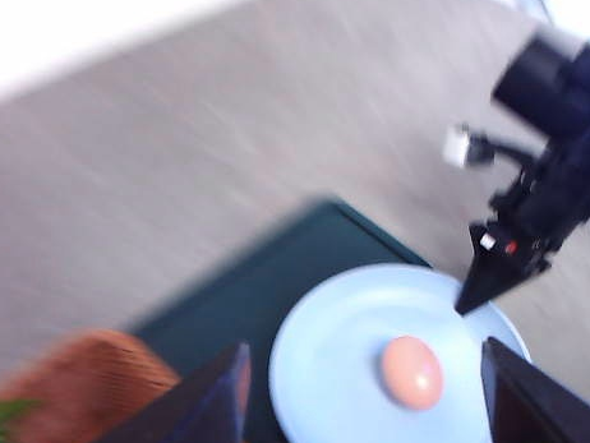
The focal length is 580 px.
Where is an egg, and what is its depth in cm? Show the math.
Location: (410, 365)
Opposite edges: (411, 336), (411, 407)
Apparent size = 407 − 336 = 71 px
Physical size ≈ 5.8 cm
Distance = focal length × physical size / apparent size = 580 × 5.8 / 71 = 47.4 cm
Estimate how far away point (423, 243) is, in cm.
61.3
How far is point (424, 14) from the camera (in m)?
0.946
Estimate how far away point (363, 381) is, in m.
0.483
